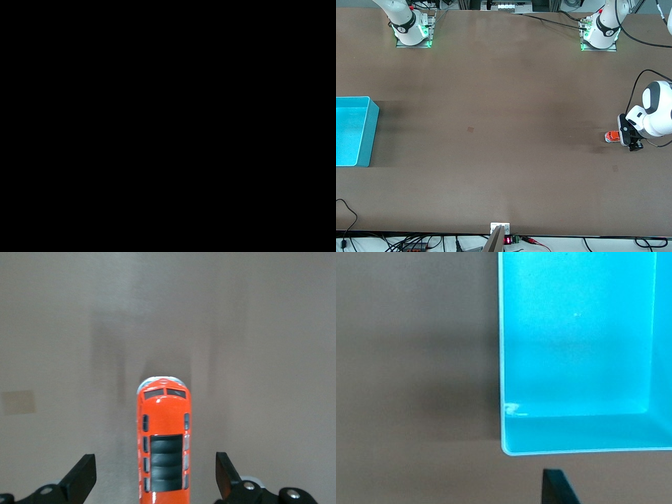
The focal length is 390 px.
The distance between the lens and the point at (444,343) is 55.4 cm.
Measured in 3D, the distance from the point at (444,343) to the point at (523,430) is 16.2 cm.
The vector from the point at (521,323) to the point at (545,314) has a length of 3.6 cm.
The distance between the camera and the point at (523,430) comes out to 54.7 cm.
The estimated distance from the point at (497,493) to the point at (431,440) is 13.0 cm.
